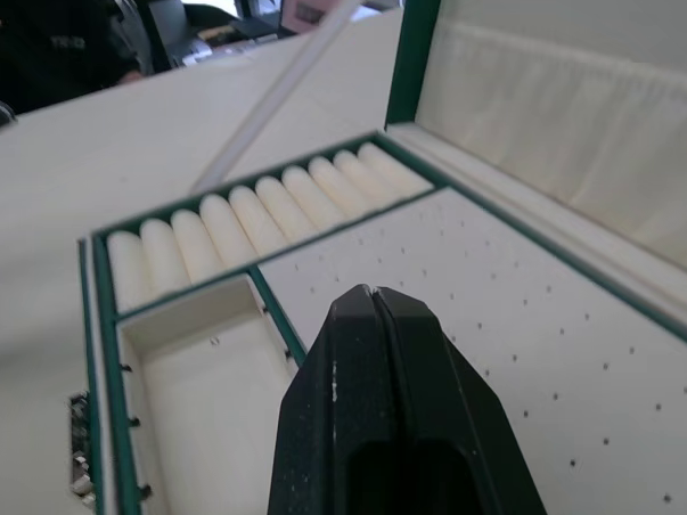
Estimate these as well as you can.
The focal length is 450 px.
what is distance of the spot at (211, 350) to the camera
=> 15.8cm.
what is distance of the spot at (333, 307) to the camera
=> 8.1cm.
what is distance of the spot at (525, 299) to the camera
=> 14.2cm.
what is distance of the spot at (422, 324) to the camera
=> 7.4cm.
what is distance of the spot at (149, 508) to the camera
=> 11.0cm.
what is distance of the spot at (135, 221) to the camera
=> 20.1cm.
